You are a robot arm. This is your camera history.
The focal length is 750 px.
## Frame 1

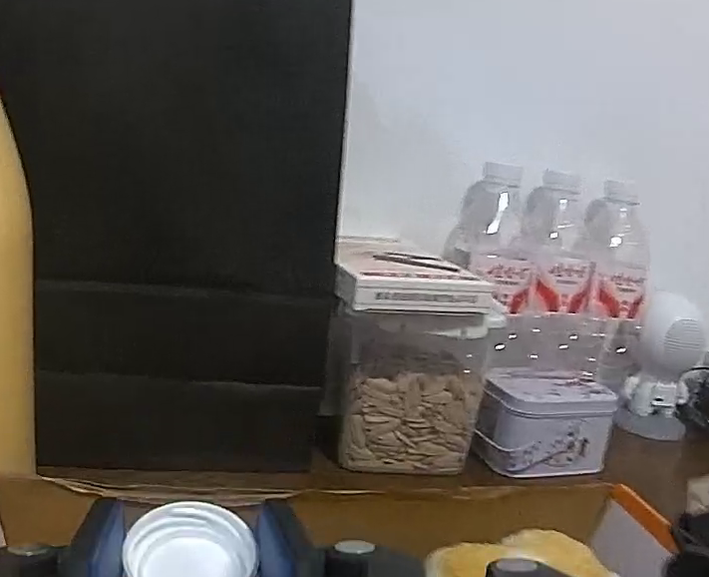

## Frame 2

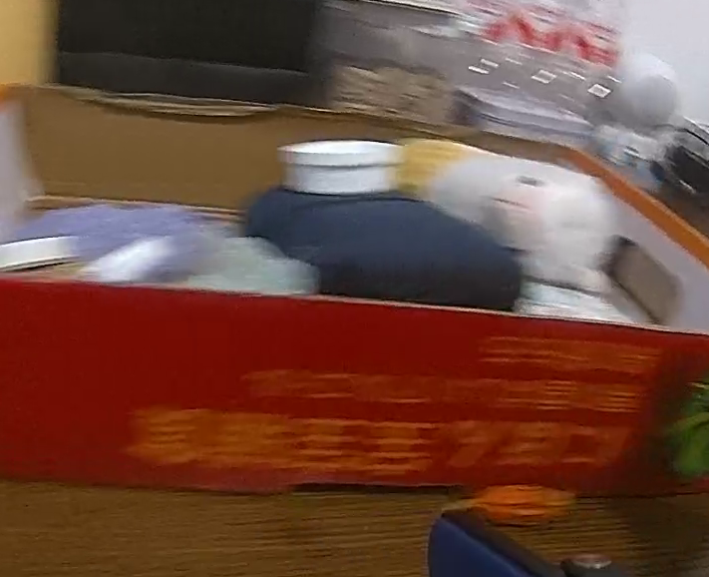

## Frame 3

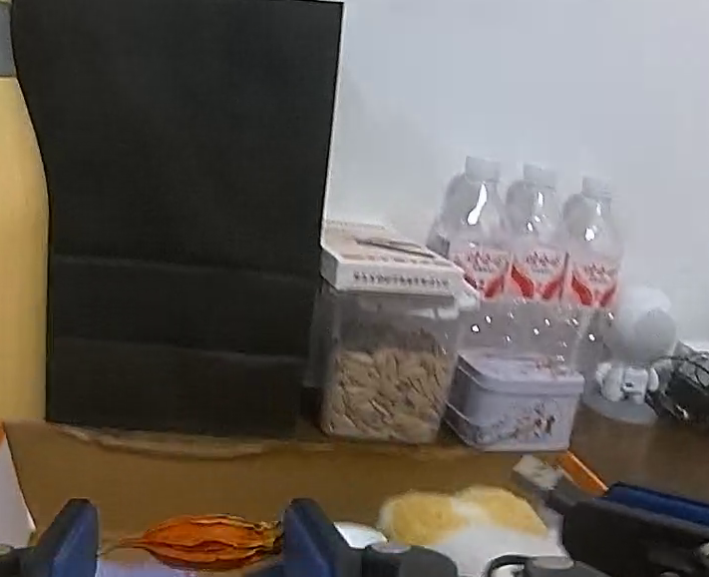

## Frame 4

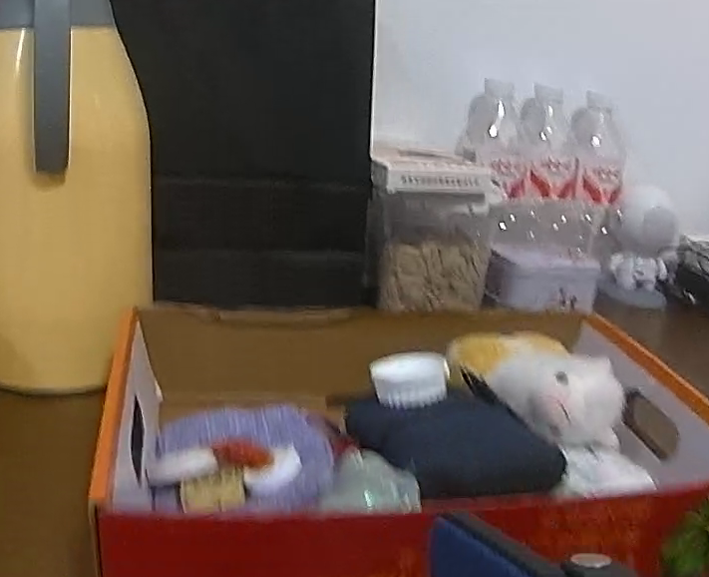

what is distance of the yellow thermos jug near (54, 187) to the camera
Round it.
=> 44 centimeters
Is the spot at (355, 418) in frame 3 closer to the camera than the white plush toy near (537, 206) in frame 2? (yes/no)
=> no
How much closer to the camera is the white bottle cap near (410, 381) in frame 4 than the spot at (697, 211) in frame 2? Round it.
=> 33 centimeters
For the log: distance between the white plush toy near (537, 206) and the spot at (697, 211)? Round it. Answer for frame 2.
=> 52 centimeters
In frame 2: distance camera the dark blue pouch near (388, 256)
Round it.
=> 22 centimeters
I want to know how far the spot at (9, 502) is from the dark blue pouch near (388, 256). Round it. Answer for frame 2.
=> 13 centimeters
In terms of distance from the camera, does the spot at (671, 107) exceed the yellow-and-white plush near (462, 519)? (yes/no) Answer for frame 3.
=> yes
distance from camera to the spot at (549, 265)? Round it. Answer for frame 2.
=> 29 centimeters
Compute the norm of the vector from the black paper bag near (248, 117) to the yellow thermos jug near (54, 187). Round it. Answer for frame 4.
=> 21 centimeters
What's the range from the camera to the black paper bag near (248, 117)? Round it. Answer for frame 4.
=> 61 centimeters
